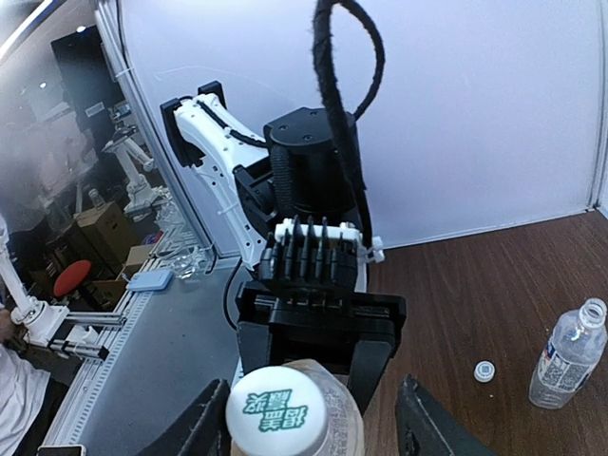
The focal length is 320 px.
Checking the bottle located at <571, 355> against the white cap located at <275, 408>, the one nearer my gripper is the white cap.
